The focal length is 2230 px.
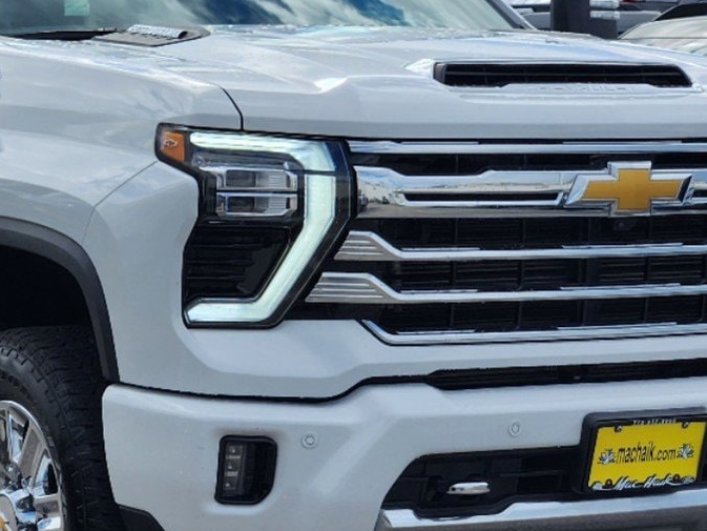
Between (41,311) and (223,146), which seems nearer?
(223,146)

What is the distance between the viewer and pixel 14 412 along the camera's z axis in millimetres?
5071

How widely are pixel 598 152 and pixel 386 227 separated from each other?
1.70 ft

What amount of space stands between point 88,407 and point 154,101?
27.3 inches

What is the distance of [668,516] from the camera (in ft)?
16.0

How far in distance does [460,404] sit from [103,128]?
3.19ft

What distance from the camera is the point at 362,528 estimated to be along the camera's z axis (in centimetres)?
456

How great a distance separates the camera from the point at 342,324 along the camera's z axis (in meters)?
4.55

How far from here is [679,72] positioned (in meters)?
5.12

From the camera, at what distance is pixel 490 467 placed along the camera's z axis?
4655 mm

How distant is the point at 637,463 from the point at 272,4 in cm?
175

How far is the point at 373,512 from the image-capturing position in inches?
179

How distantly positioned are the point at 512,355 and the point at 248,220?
2.09 feet

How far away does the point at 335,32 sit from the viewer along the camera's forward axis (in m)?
5.64

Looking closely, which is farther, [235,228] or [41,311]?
[41,311]

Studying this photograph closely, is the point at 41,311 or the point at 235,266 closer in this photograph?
the point at 235,266

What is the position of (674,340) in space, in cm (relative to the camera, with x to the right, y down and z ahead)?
(70, 16, 492)

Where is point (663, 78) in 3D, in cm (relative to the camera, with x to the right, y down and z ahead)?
(70, -42, 511)

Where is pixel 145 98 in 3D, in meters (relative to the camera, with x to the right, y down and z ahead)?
(-0.44, -0.35, 4.70)

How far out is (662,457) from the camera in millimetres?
4849

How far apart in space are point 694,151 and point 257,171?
102 cm
